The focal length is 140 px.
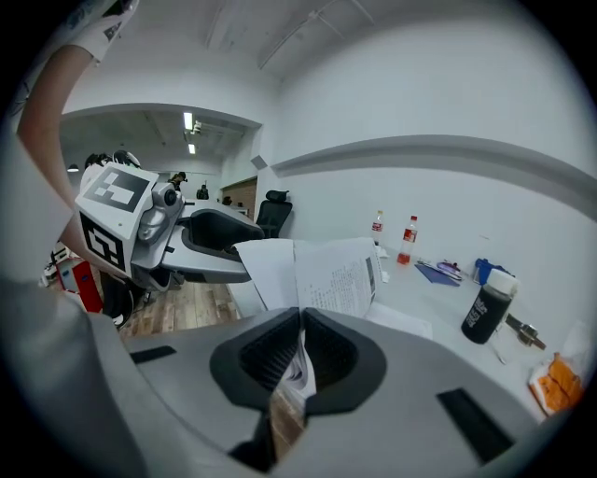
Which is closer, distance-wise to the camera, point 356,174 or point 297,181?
point 356,174

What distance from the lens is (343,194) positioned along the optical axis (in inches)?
47.37

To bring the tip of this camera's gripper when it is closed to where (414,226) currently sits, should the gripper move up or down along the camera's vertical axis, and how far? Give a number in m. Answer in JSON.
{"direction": "up", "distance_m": 0.116}

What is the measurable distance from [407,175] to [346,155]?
57.0 centimetres

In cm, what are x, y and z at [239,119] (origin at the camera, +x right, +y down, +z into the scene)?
(-87.3, -174.5, 161.0)

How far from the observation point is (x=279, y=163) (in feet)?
5.79

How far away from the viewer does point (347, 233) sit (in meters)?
1.20

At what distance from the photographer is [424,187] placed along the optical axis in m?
0.69

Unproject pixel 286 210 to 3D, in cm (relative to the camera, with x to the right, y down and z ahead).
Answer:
(-14.8, -34.8, 166.5)

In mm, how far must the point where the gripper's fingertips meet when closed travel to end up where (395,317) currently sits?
285

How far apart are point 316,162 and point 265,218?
0.94 metres

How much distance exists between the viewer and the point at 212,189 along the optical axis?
17.583ft

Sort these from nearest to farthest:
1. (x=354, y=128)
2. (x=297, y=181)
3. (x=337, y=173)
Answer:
(x=354, y=128) < (x=337, y=173) < (x=297, y=181)

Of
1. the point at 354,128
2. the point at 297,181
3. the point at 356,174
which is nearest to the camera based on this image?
the point at 354,128

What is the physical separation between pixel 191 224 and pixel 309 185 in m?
1.54

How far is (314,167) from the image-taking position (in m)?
1.46

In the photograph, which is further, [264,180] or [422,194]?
[264,180]

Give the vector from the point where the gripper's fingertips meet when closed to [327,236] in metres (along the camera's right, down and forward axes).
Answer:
(0.289, -0.083, 1.272)

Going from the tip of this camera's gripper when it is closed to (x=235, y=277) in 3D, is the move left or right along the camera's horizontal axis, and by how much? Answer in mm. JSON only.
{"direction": "left", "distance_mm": 55}

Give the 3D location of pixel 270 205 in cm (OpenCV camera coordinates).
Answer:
(-39.0, -45.2, 183.9)

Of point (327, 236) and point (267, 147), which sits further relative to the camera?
point (267, 147)

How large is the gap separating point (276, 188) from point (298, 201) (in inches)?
22.65

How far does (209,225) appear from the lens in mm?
168

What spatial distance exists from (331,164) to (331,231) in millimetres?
654

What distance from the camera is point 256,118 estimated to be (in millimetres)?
1650

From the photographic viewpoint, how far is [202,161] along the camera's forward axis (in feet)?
15.74

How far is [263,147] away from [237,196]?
2554 mm
